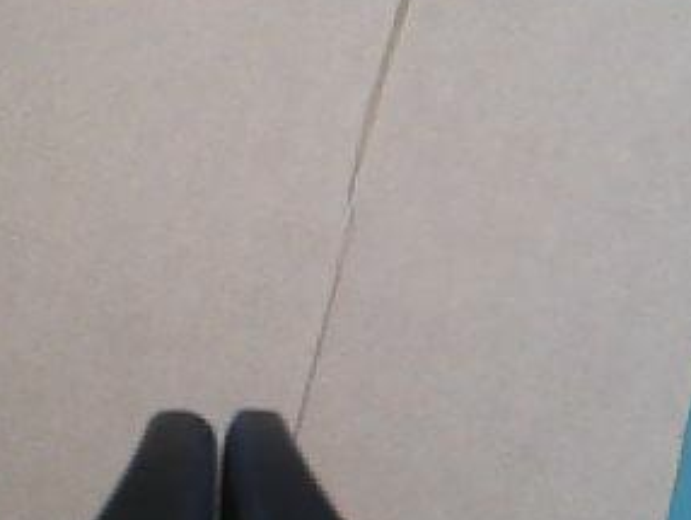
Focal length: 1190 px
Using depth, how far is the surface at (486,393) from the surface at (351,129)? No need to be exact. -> Around 8 cm.
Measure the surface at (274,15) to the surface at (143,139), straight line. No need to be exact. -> Around 5 cm, point to point.
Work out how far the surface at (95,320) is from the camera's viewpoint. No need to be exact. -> Roughly 31 cm.
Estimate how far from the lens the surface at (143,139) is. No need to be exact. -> The camera is 33 cm from the surface at (143,139).
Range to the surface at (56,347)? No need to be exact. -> 31 cm or so.
